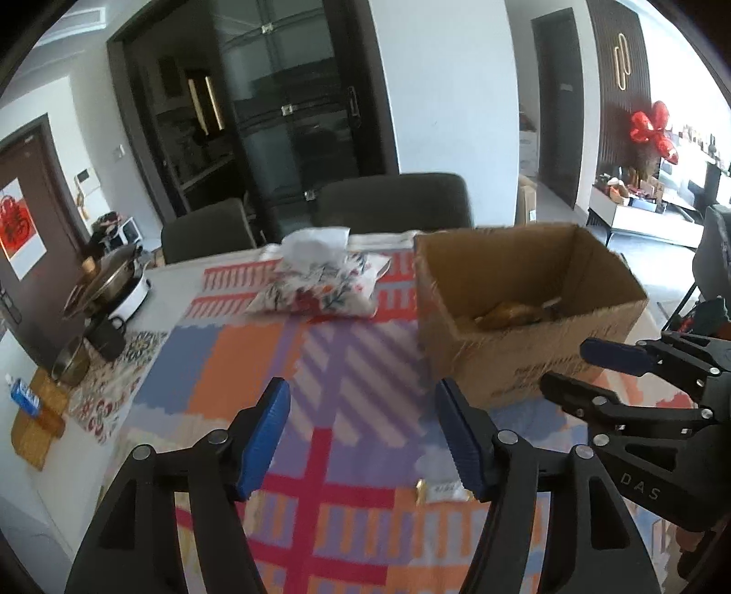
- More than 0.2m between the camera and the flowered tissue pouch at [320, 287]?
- Yes.
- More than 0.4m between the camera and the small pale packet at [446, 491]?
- No.
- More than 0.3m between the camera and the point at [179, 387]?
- Yes.
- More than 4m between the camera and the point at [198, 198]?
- No.
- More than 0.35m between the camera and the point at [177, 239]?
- Yes.
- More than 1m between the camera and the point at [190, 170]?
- Yes.
